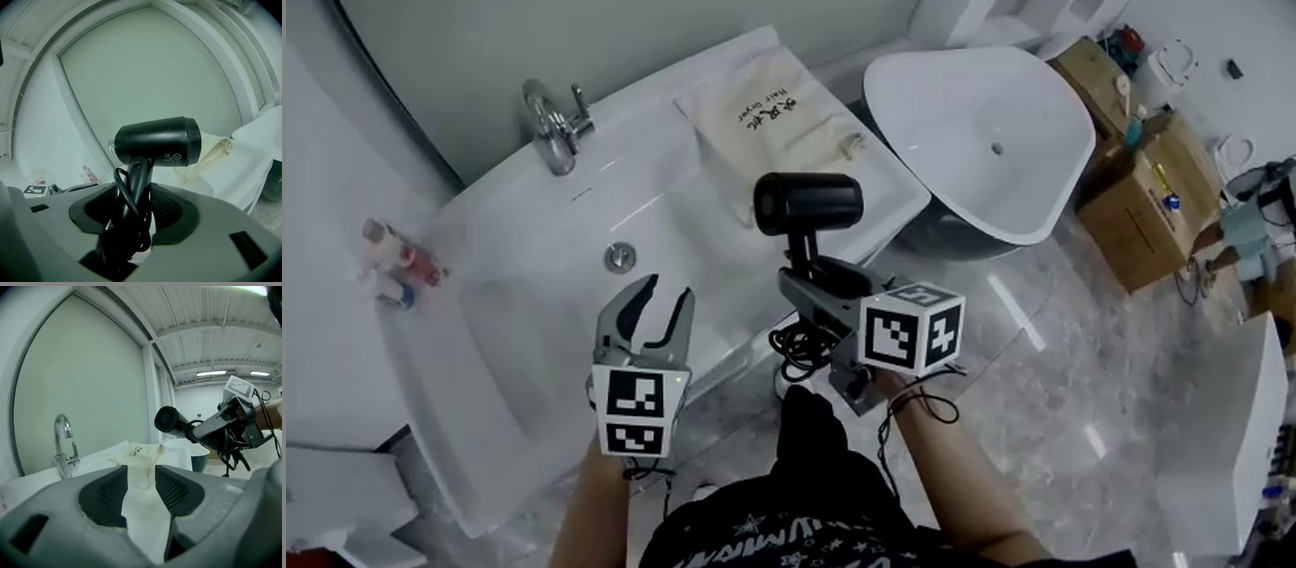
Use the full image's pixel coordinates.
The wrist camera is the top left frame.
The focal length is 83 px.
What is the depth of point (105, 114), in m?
0.723
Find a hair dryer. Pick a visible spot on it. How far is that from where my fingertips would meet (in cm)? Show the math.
Where the fingertips would meet: pixel (128, 180), depth ~ 10.7 cm
Hair dryer: pixel (157, 142), depth ~ 11.4 cm
Ahead = object depth - fingertip depth = 11.4 - 10.7 = 0.7 cm
Right of the fingertips ~ 4.1 cm
Down from the fingertips ~ -5.2 cm
Distance = sqrt(ahead**2 + right**2 + down**2) = sqrt(0.7**2 + 4.1**2 + (-5.2)**2) = 6.7 cm
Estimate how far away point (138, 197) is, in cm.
9.5
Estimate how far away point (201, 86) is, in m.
0.547
